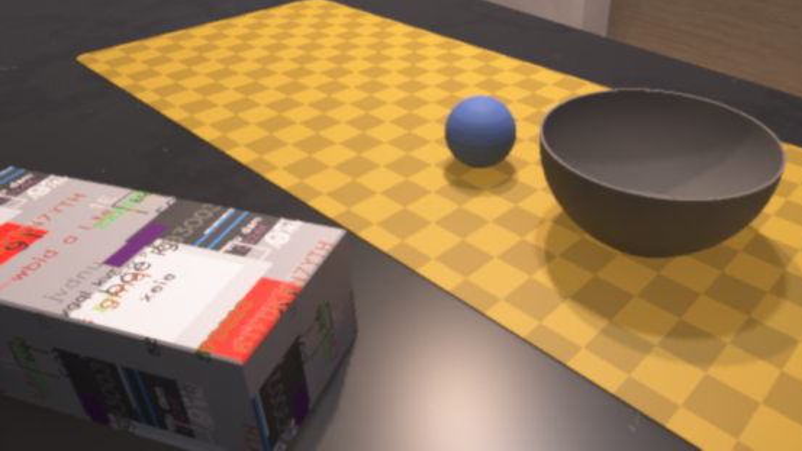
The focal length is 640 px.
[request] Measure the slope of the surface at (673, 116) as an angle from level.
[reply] 80 deg.
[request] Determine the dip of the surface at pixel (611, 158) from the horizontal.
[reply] 51 deg.
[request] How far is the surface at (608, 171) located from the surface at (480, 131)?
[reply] 7.0 centimeters.
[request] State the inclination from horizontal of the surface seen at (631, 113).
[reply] 79 deg.
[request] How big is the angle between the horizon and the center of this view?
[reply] 35 deg.
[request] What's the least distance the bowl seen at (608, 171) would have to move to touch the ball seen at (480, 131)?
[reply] 2.9 centimeters.
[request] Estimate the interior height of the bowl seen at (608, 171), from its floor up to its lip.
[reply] 4.6 centimeters.
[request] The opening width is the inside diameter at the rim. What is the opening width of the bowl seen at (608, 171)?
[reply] 10.3 centimeters.
